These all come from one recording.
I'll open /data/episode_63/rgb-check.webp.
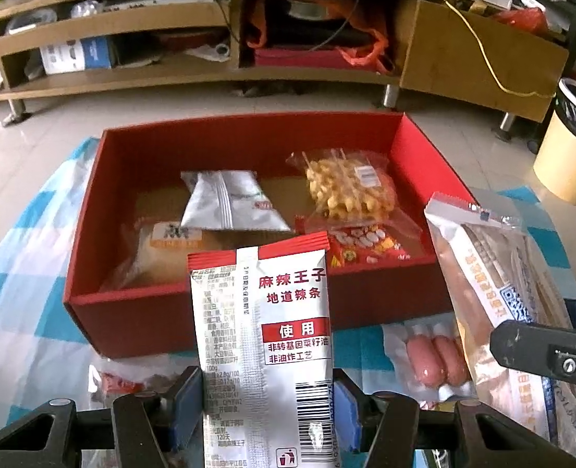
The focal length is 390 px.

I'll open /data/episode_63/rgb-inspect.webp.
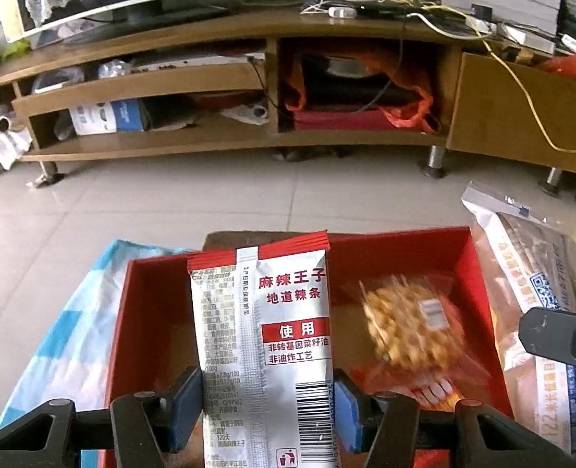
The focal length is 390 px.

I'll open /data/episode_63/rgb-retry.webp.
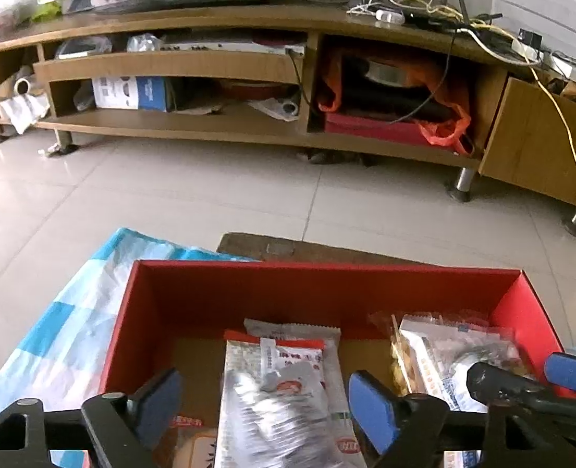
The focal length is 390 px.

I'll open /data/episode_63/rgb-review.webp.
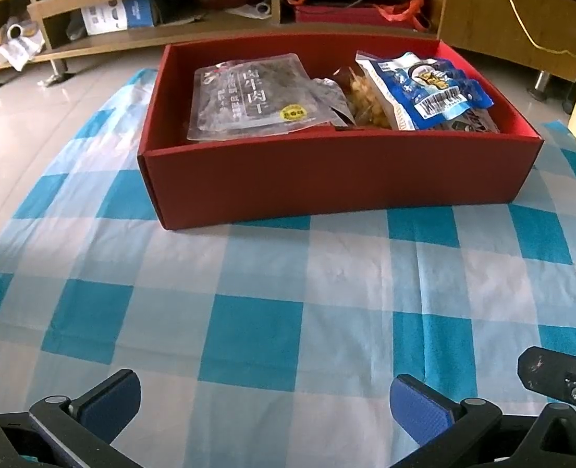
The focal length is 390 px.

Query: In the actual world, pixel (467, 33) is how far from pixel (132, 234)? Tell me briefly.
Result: ~0.943 meters
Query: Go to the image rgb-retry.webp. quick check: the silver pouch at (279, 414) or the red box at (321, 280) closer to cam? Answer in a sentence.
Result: The silver pouch is nearer.
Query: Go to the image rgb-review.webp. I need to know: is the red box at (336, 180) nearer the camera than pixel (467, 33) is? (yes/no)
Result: yes
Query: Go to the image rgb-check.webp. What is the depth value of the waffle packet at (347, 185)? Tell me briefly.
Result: Depth: 0.325 meters.
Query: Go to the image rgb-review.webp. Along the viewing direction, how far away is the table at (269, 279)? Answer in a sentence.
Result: It's 0.244 meters away.
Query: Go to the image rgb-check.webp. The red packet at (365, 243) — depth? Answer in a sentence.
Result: I'd say 0.302 meters.
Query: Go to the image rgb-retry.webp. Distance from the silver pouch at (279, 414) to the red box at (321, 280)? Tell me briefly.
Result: Just about 0.096 meters.
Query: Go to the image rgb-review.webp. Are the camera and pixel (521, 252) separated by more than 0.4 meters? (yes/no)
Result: no
